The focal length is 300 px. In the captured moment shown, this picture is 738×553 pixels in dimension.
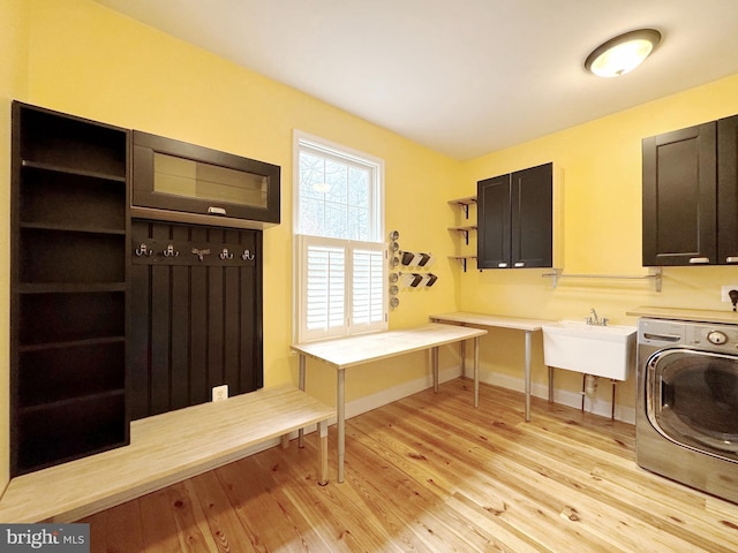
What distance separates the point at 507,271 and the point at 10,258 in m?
3.68

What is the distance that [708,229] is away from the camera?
6.18 ft

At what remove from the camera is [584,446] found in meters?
2.17

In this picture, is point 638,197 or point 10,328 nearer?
point 10,328

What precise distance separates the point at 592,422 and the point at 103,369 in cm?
348

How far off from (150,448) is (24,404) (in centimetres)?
53

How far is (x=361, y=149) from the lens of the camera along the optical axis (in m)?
2.73

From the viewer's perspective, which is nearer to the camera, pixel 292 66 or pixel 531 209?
pixel 292 66

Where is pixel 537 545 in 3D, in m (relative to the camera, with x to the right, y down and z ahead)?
(0.78, 1.24, 1.36)

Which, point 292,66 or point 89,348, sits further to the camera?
point 292,66

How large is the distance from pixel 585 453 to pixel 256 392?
2345 mm

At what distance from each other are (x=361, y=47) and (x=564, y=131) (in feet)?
7.29

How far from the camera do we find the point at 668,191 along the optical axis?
6.59ft

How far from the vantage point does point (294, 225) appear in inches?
90.0

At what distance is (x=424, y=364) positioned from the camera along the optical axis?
10.9 ft

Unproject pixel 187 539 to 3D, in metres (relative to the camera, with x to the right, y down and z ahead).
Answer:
(-0.85, 1.24, 1.39)

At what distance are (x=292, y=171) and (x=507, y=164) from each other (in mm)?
2427

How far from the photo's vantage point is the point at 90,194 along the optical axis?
146cm

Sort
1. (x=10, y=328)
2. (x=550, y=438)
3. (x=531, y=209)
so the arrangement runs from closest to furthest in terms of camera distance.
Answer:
(x=10, y=328) → (x=550, y=438) → (x=531, y=209)

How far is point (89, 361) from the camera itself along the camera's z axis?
1.45m

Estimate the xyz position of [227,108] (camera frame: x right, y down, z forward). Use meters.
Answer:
(-0.96, -1.14, 2.01)

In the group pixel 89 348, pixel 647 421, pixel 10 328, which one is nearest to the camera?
pixel 10 328

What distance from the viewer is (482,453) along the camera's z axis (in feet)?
6.87
